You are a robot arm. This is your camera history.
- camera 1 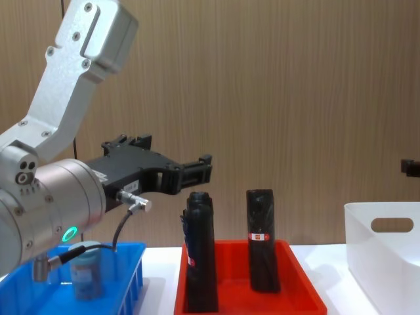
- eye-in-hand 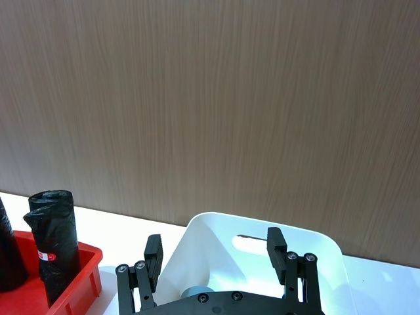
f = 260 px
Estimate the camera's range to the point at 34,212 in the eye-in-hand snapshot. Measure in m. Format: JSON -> {"result_m": 0.294}
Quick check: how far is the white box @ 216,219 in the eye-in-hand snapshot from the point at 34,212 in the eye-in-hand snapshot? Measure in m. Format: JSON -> {"result_m": 0.227}
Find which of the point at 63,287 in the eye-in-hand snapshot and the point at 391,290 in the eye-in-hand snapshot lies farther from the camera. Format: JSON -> {"result": "point at 391,290 in the eye-in-hand snapshot"}
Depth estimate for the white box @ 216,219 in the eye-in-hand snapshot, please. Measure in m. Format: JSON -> {"result_m": 0.373}
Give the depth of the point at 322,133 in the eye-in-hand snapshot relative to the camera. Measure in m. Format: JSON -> {"result_m": 0.381}
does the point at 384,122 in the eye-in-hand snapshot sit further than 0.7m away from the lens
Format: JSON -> {"result": false}
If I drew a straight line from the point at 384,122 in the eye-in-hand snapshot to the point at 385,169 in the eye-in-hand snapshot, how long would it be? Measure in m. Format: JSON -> {"result_m": 0.073}
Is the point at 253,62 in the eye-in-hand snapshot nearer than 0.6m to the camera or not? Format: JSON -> {"result": true}
